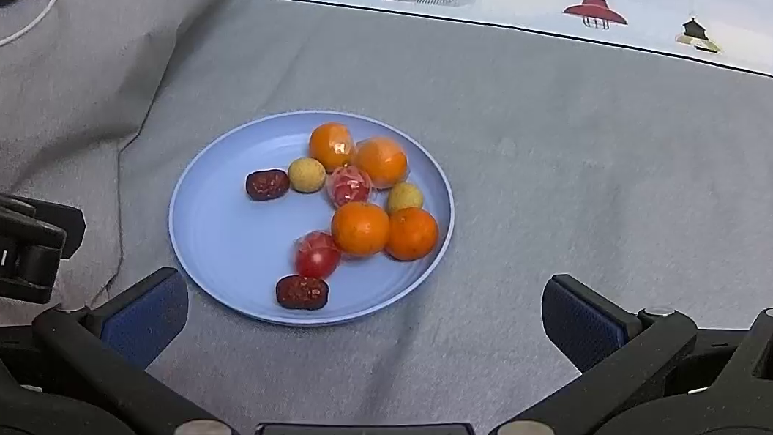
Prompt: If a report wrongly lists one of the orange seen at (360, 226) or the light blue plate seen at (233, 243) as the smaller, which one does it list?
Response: The light blue plate.

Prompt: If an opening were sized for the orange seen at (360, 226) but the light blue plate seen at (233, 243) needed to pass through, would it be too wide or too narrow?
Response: Too narrow.

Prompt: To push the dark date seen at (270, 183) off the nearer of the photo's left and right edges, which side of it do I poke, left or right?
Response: Right.

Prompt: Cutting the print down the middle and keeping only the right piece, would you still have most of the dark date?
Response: No.

